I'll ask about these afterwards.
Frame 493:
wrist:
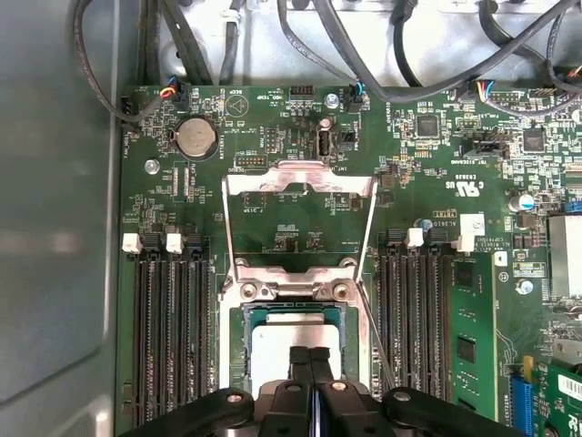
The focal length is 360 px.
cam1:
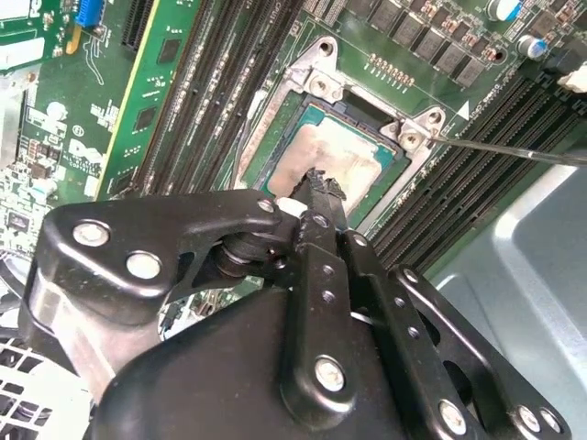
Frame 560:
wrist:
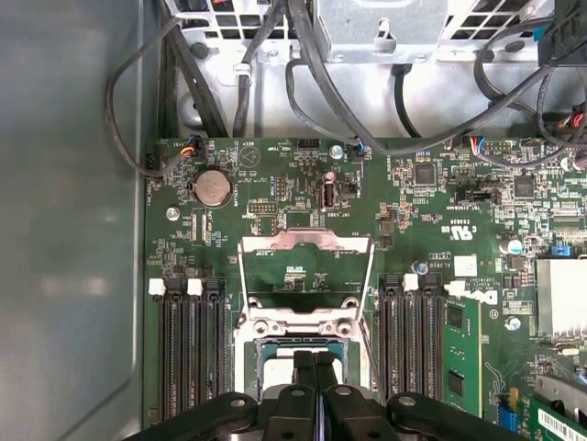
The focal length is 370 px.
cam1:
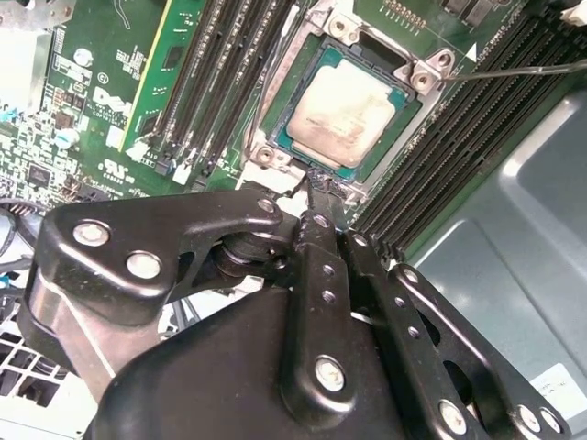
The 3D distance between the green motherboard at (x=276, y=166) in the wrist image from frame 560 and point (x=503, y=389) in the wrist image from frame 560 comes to 0.182 m.
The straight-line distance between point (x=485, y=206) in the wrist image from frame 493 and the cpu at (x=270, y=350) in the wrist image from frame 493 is 0.134 m.
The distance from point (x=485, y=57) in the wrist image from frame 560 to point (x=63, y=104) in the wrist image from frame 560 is 0.238 m.
